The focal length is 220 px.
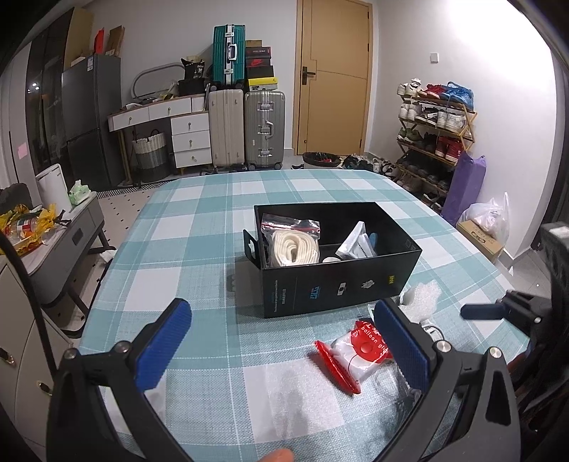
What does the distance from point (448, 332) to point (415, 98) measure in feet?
6.01

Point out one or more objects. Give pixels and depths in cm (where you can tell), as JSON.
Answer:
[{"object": "grey side table", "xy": [71, 227]}, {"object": "white pouch", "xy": [356, 243], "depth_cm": 25.4}, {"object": "shoe rack", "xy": [434, 135], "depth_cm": 127.1}, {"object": "red-and-white balloon-glue packet", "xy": [359, 350], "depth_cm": 16.9}, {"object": "black open box", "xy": [338, 284], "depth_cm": 20.9}]

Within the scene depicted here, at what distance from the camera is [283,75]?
184.1 centimetres

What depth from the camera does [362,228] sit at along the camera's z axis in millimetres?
264

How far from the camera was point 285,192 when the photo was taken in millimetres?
494

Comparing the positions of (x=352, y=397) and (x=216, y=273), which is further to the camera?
(x=216, y=273)

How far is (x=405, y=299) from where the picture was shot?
0.651 ft

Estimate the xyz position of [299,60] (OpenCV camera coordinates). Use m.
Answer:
(0.177, -1.873, 1.759)

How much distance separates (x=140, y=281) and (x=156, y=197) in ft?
0.95

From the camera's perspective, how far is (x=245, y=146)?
183.8cm

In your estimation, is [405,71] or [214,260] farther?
[405,71]

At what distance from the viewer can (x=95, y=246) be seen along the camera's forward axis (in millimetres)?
923

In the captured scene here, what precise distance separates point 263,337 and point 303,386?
66 millimetres

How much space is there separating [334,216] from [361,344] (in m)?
0.18

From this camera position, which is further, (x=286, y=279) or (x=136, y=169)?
(x=136, y=169)

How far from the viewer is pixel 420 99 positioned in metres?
1.21

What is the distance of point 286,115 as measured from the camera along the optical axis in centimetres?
212.0

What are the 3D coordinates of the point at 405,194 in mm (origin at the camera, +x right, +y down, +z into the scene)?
(344, -118, 540)
